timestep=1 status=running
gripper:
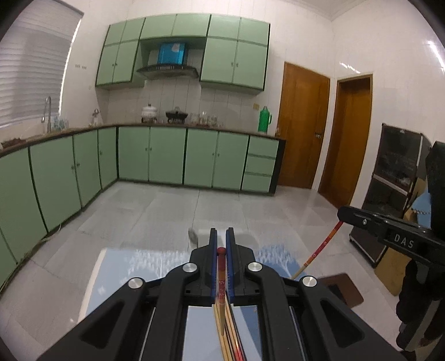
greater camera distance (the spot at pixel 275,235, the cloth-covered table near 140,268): The spot at pixel 275,235
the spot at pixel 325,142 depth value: 2.56 m
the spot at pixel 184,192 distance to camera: 2.08 m
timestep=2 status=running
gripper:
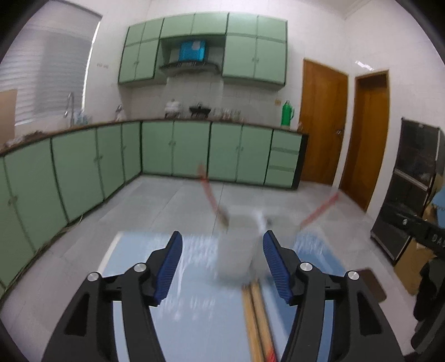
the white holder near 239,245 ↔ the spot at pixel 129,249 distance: 0.26 m
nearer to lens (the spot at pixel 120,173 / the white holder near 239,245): The white holder near 239,245
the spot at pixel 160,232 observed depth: 1.19 m
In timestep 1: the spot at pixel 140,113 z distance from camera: 2.36 m
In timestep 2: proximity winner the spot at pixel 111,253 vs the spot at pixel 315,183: The spot at pixel 111,253
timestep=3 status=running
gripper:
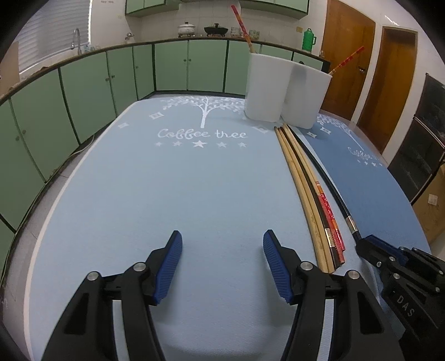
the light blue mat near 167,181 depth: 0.17 m
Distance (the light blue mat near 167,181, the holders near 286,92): 0.24 m
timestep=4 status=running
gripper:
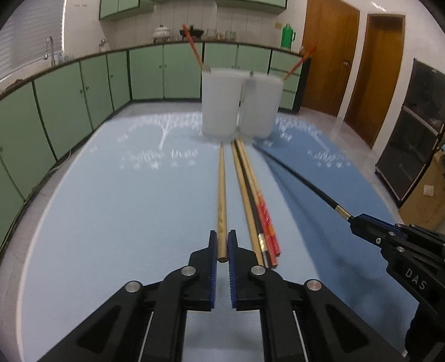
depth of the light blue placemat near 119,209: 0.20 m
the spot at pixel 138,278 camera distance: 0.14 m
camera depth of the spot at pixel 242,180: 0.24 m
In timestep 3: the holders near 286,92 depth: 0.25 m
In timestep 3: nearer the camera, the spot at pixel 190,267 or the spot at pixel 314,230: The spot at pixel 190,267
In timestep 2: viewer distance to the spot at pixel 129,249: 0.34 m
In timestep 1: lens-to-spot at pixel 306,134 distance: 2.57 m
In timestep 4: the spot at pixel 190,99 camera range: 2.00 m
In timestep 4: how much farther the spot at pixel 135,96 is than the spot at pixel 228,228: 1.77 m
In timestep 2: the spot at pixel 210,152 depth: 2.03 m
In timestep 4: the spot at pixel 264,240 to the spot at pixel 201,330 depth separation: 0.07 m
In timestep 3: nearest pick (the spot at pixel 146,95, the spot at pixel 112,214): The spot at pixel 112,214
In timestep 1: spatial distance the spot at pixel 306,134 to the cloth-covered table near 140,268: 2.88 m
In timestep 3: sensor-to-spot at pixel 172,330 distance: 0.08 m
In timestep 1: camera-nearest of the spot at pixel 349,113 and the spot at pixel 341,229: The spot at pixel 341,229
